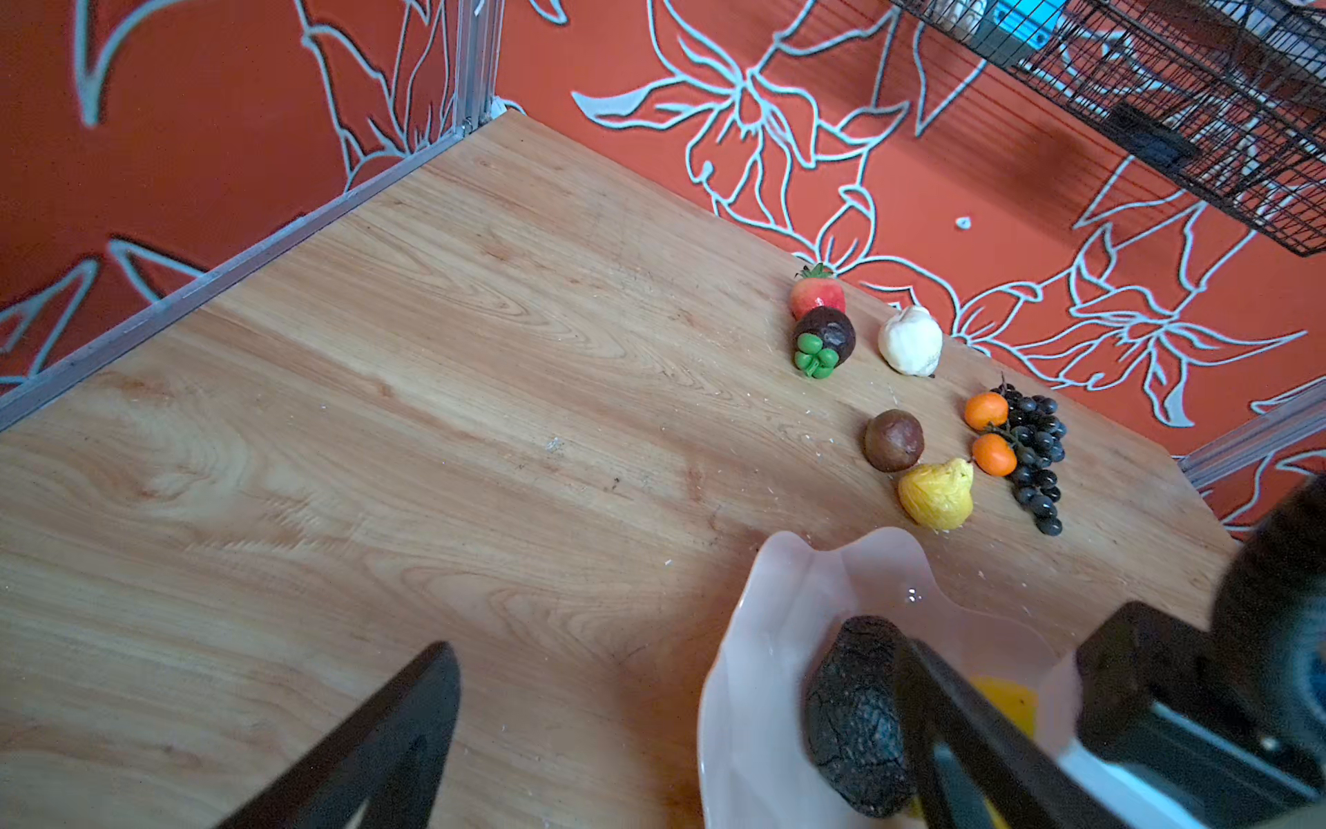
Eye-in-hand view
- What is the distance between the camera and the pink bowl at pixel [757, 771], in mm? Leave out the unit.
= 223
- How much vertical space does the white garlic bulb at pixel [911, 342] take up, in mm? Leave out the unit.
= 66
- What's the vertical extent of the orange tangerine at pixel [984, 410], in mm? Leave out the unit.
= 36
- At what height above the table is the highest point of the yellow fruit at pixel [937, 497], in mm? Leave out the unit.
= 57
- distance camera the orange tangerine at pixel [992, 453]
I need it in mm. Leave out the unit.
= 492
